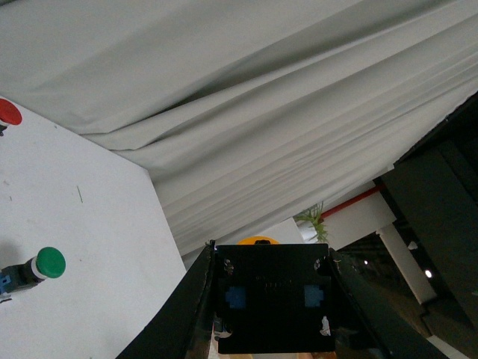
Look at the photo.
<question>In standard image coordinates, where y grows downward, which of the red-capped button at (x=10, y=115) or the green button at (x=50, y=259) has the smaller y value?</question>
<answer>the red-capped button</answer>
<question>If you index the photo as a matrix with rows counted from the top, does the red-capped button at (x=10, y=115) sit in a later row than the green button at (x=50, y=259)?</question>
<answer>no</answer>
